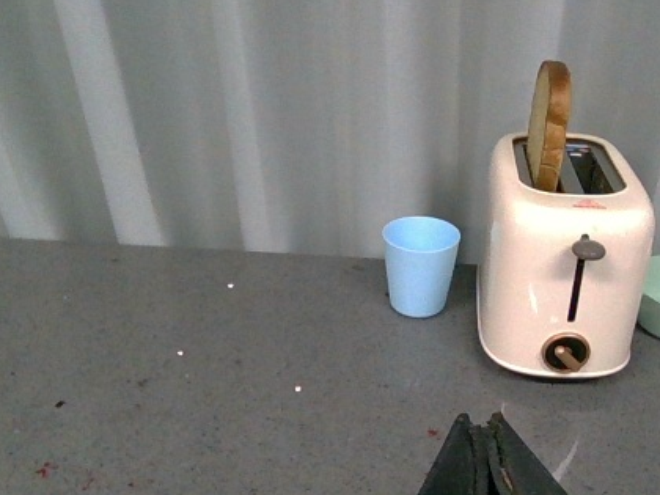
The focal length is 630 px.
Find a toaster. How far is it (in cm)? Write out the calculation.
Position in the image: (563, 267)
Opposite edges: (485, 246), (646, 265)
Size in pixels = √((646 - 485)² + (265 - 246)²) = 162 px
Physical size ≈ 13.1 cm
Depth = focal length · physical size / size in pixels = 630 · 13.1 / 162 = 50.9 cm
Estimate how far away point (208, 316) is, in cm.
63.3
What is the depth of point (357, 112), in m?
0.671
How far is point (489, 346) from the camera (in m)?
0.557
